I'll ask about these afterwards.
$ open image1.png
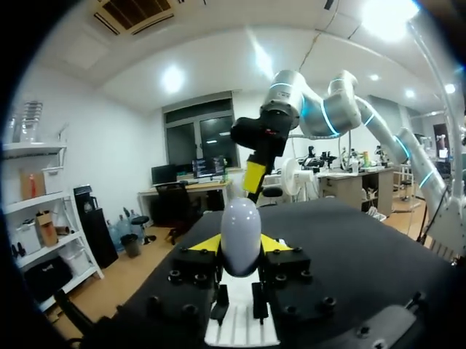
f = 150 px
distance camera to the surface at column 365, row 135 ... 2.4m
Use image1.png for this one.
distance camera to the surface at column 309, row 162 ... 1.7m
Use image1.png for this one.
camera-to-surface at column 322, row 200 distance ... 0.7m
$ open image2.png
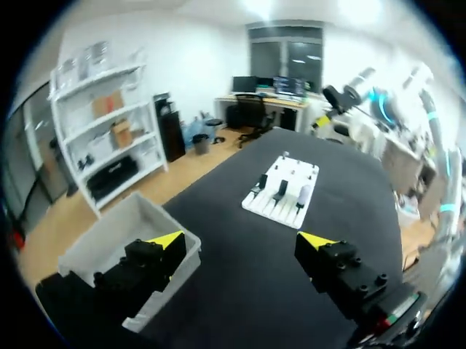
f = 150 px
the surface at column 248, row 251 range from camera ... 0.3m
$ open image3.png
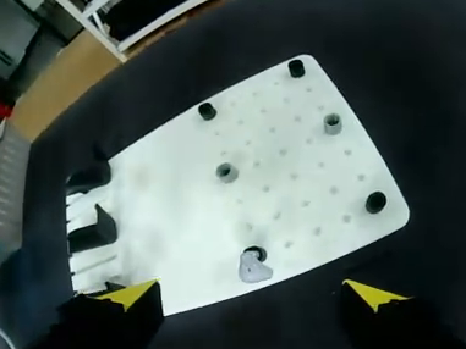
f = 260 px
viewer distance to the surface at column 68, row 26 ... 2.6m
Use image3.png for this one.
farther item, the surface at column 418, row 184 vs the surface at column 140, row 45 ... the surface at column 140, row 45
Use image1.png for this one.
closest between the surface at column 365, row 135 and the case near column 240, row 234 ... the case near column 240, row 234
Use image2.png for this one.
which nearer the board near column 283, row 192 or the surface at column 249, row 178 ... the board near column 283, row 192
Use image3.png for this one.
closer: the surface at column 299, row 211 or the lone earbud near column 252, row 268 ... the lone earbud near column 252, row 268
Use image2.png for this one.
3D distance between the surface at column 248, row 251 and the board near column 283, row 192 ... 0.2m
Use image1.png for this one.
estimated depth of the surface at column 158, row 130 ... 3.0m
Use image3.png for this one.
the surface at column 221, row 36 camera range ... 0.3m
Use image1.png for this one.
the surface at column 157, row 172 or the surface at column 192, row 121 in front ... the surface at column 157, row 172
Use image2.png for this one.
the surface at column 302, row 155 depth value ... 0.6m
